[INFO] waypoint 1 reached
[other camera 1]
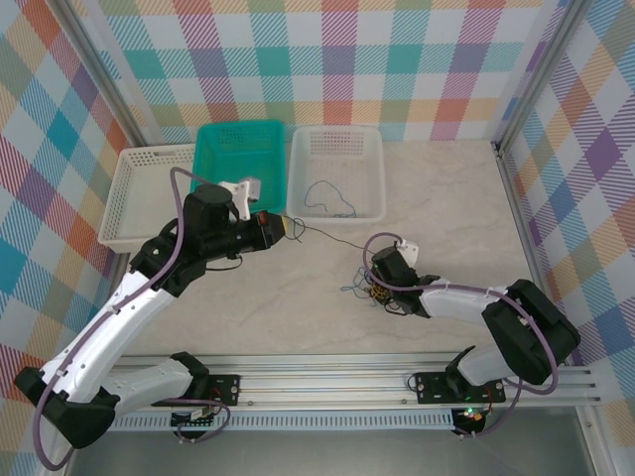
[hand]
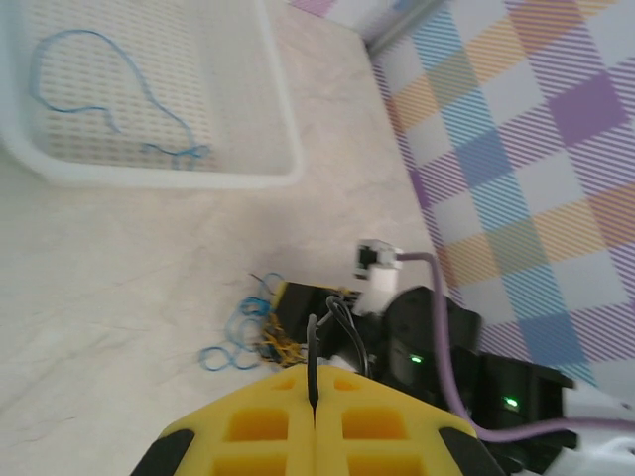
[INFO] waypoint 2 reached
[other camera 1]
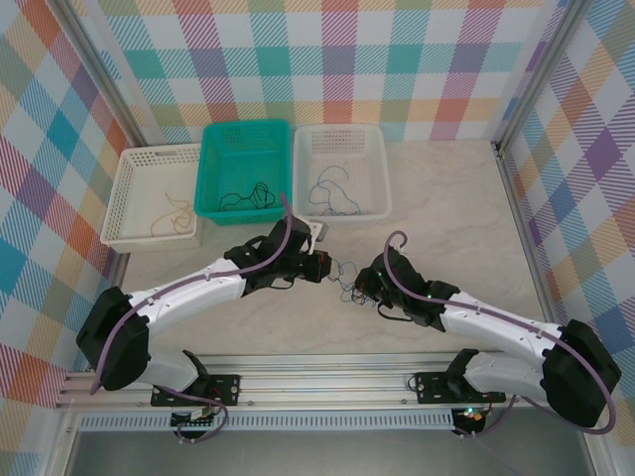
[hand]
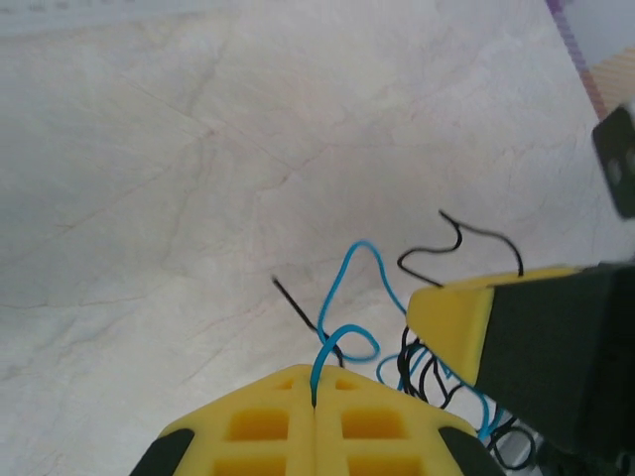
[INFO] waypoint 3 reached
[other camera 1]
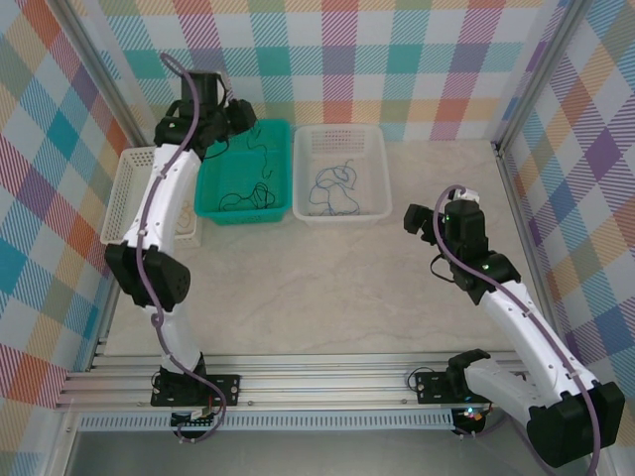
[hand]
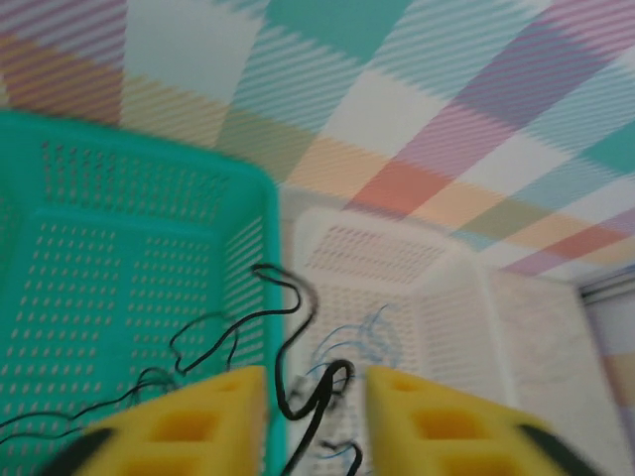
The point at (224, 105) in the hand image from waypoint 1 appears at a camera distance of 48.0 cm.
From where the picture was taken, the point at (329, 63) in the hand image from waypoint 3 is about 30.7 cm away.
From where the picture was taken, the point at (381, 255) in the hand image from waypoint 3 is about 48.3 cm away.
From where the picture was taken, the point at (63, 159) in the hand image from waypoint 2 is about 20.0 cm away.
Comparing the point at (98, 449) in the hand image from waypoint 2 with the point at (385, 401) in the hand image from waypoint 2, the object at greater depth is the point at (98, 449) in the hand image from waypoint 2.
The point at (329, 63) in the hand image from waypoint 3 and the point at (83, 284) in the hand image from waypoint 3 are 30.7 cm apart.
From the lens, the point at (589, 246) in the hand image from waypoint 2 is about 41.5 cm away.
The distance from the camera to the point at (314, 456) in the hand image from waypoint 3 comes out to 40.0 cm.
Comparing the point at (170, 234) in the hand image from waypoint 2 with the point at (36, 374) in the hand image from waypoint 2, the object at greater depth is the point at (170, 234) in the hand image from waypoint 2.
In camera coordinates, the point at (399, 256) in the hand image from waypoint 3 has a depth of 48.9 cm.
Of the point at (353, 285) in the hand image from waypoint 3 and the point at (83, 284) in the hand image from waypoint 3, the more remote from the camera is the point at (353, 285) in the hand image from waypoint 3.
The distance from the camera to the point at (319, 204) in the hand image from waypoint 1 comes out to 57.6 cm.
